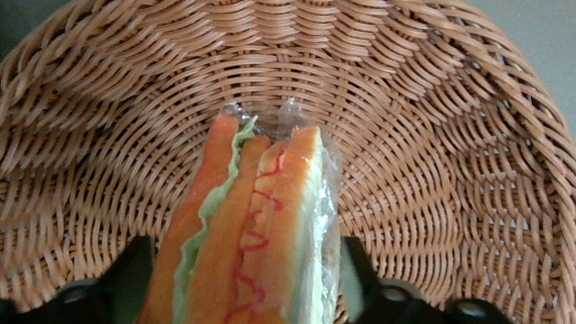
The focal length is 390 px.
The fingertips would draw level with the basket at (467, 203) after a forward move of 5.0 centimetres.
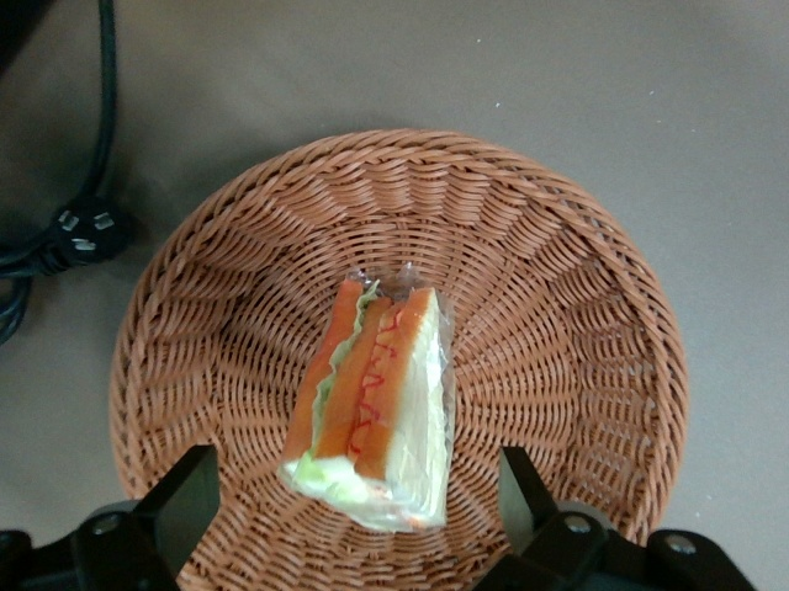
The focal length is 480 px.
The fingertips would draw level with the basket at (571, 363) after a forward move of 11.8 centimetres.
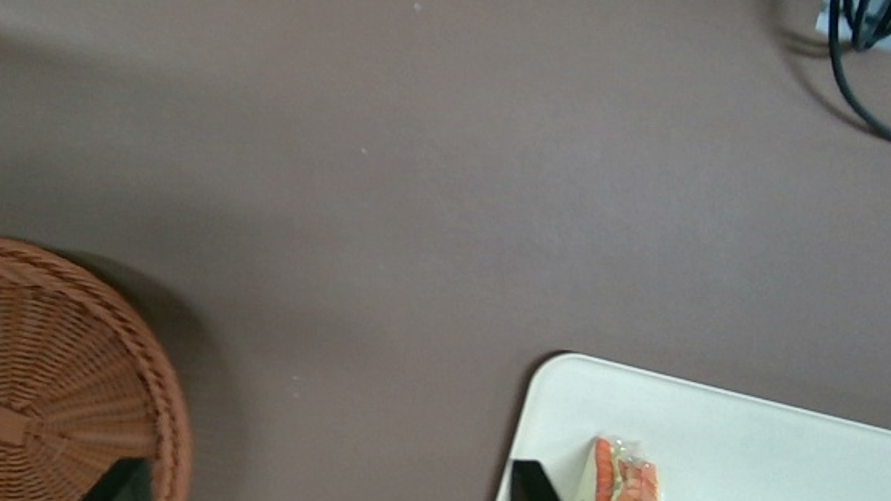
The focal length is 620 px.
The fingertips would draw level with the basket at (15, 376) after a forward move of 29.6 centimetres.
